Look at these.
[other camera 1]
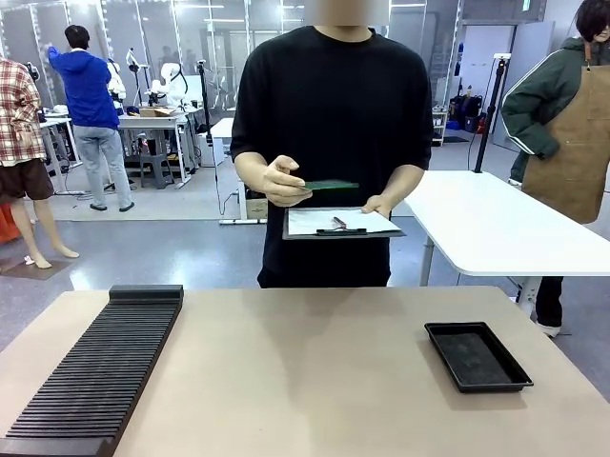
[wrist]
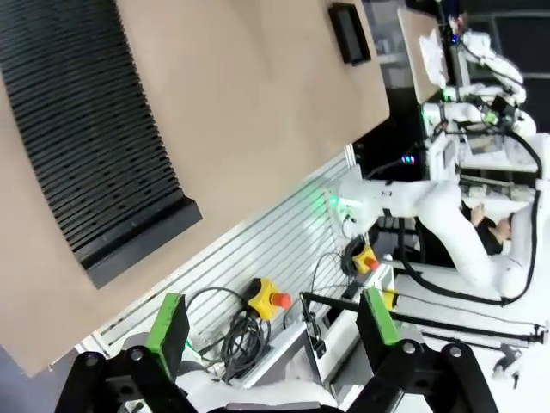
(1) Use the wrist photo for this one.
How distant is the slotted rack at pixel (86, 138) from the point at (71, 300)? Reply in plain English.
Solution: I'd say 21.1 centimetres.
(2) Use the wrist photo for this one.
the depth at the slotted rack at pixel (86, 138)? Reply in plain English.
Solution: The slotted rack at pixel (86, 138) sits about 32.8 centimetres away.
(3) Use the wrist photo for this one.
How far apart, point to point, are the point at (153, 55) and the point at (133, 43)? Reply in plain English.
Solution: It comes to 3.7 centimetres.
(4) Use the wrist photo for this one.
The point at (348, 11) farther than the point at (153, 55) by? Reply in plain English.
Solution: That's about 37.4 centimetres.
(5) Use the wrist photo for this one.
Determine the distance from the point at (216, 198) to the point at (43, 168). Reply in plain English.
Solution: Approximately 28.2 centimetres.
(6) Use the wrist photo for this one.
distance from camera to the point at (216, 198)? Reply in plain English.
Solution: Somewhere near 51.3 centimetres.
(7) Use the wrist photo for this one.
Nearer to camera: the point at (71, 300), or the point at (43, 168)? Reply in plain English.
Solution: It's the point at (43, 168).
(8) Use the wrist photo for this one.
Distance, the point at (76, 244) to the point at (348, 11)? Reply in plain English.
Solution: About 90.2 centimetres.
